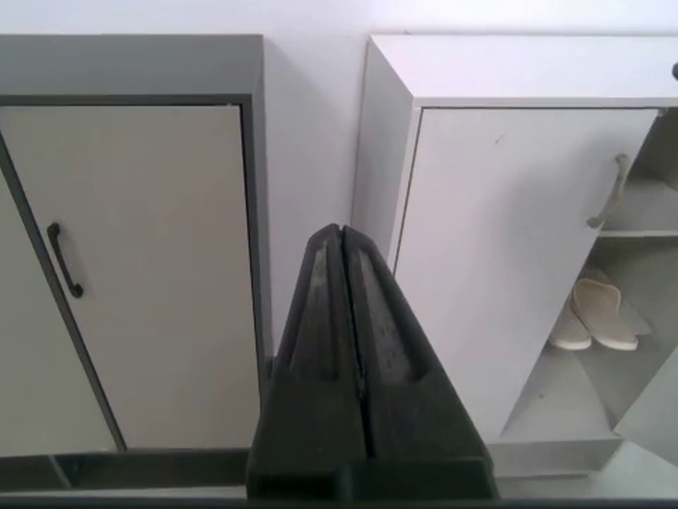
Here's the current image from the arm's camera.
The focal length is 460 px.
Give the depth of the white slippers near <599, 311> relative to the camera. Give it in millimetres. That's 822 mm.
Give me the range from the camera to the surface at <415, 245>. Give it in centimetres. Estimated at 55.9 cm.
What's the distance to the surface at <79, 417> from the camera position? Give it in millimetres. That's 707 mm.
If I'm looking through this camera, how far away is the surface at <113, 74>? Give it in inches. Approximately 18.7 in.
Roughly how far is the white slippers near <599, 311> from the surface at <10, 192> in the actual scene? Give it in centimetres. My estimate is 87.6 cm.
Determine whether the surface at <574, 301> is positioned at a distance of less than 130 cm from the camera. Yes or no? yes
